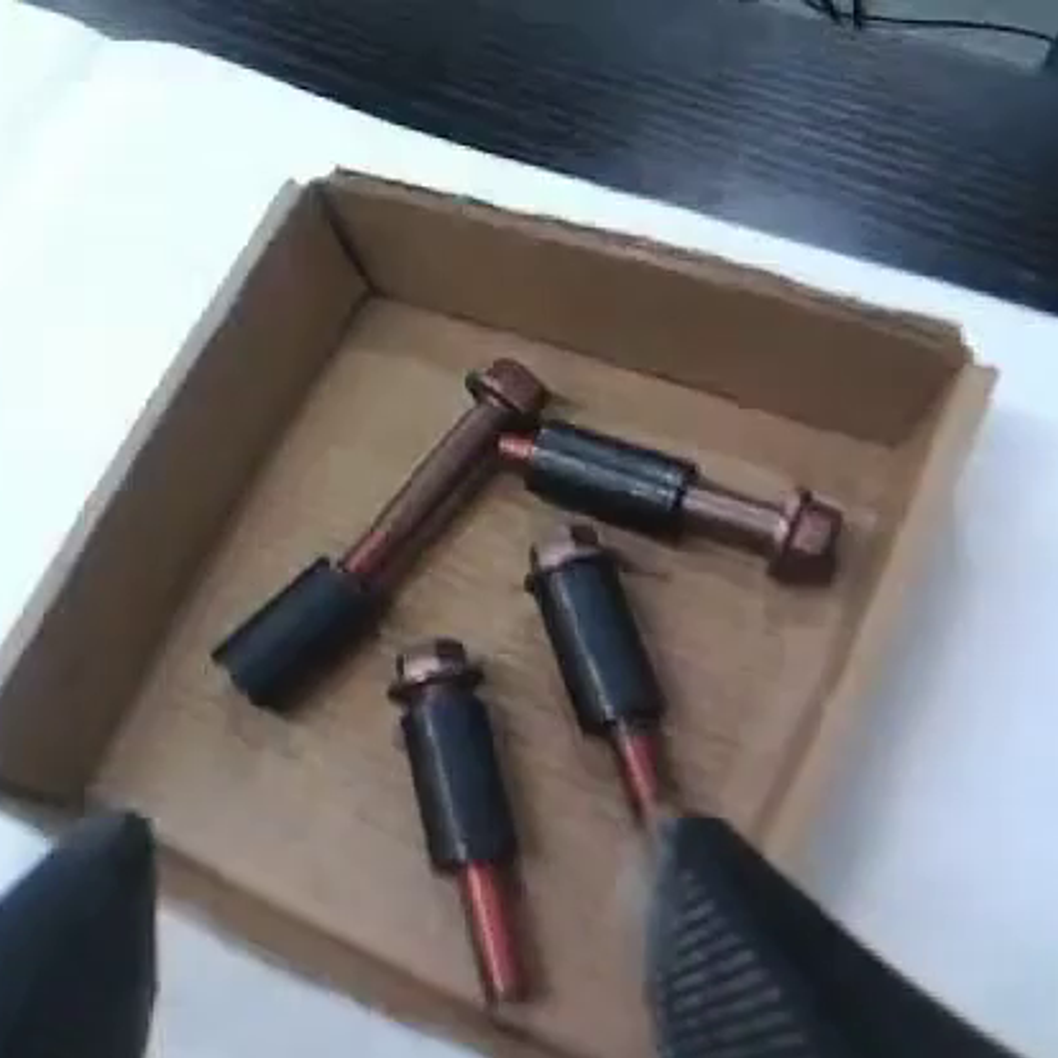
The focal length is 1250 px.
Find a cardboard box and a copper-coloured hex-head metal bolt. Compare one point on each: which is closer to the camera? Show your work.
Cardboard box: at (318, 376), depth: about 30.8 cm
Copper-coloured hex-head metal bolt: at (466, 811), depth: about 24.6 cm
Comparison: 24.6 < 30.8
Closer to the camera: copper-coloured hex-head metal bolt
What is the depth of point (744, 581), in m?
0.27
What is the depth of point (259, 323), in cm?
28.7
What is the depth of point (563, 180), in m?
0.32
